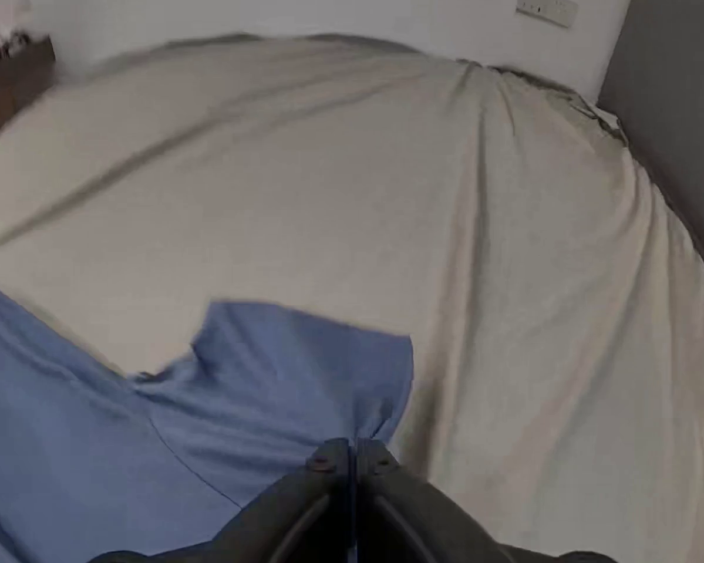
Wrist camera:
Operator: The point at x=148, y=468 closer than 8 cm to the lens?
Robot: nope
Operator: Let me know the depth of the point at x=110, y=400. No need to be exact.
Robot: 20 cm
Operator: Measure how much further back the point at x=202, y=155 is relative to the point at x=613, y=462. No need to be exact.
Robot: 22 cm
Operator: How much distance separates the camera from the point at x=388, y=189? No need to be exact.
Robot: 37 cm
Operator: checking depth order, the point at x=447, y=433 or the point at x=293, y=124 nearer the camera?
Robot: the point at x=447, y=433
